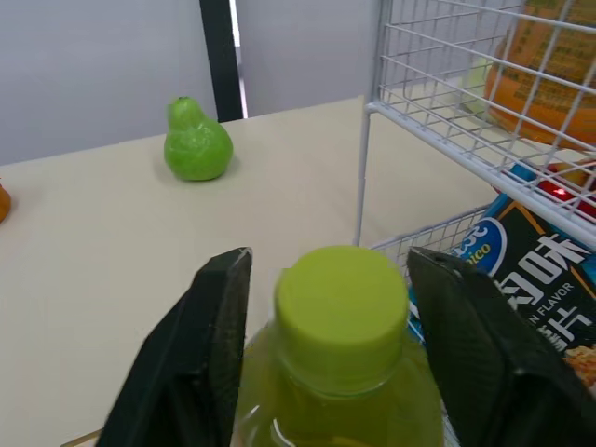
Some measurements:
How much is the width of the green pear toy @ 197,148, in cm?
6.7 cm
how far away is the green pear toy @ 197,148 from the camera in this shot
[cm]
38.3 cm
